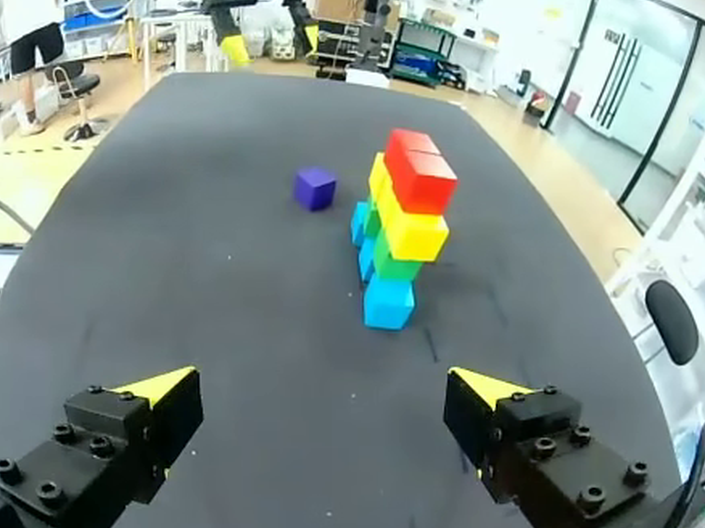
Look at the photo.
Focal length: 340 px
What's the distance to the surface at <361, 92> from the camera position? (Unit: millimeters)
Approximately 630 mm
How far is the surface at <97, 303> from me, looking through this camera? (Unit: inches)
Approximately 8.3 in
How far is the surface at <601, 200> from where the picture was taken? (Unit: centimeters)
Approximately 257.6 cm
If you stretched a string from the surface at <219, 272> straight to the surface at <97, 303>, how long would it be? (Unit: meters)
Approximately 0.107 m
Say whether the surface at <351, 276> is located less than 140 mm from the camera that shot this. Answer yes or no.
No
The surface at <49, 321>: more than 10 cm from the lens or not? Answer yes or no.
Yes
